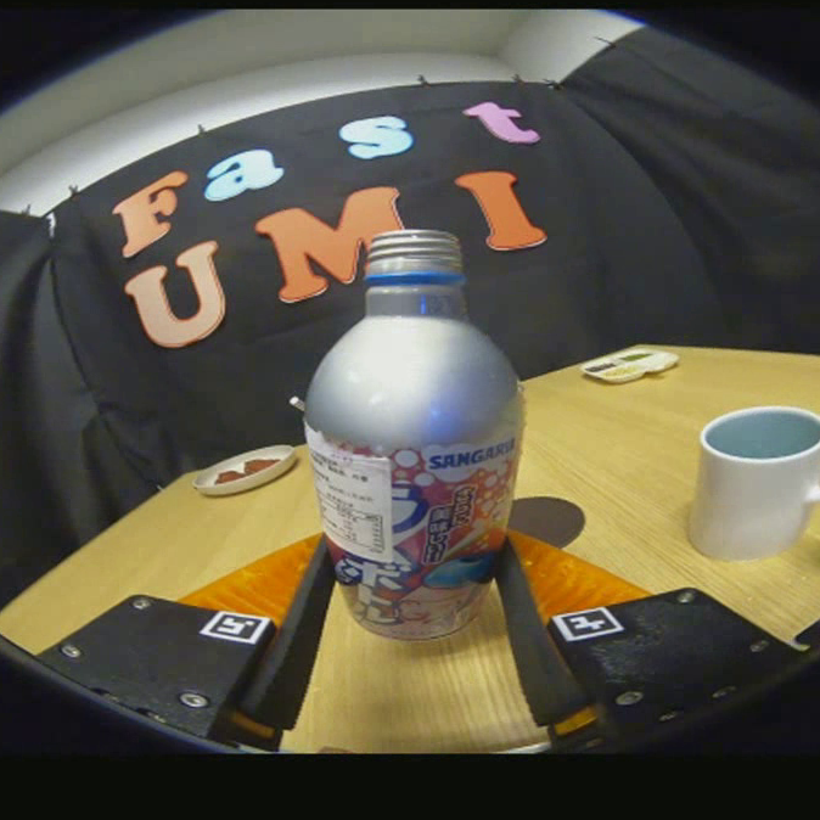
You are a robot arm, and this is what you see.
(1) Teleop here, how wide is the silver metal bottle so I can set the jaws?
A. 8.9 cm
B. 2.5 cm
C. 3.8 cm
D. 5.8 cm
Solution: D. 5.8 cm
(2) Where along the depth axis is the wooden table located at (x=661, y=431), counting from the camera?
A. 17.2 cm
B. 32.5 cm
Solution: B. 32.5 cm
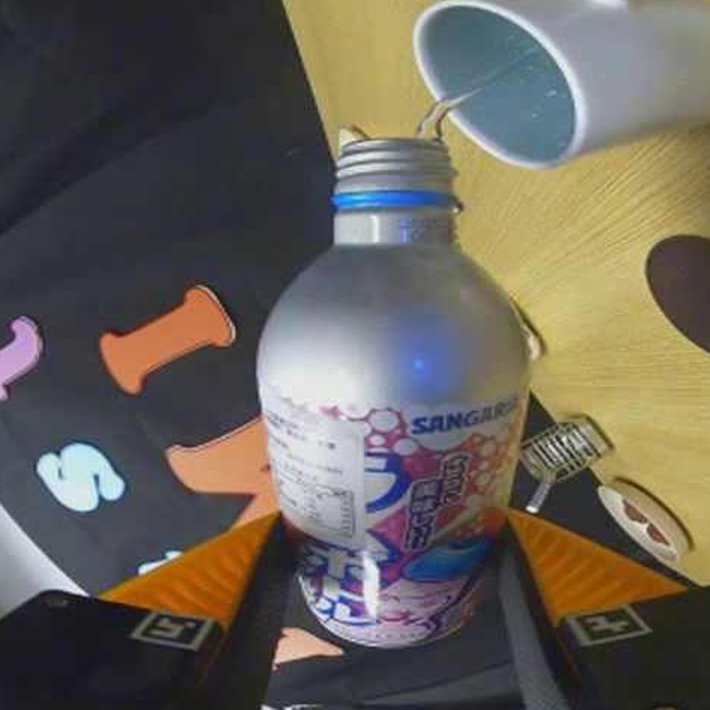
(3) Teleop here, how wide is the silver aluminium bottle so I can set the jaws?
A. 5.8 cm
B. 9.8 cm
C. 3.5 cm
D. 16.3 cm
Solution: A. 5.8 cm
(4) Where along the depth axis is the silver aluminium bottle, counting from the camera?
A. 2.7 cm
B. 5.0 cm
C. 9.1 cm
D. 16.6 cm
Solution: C. 9.1 cm
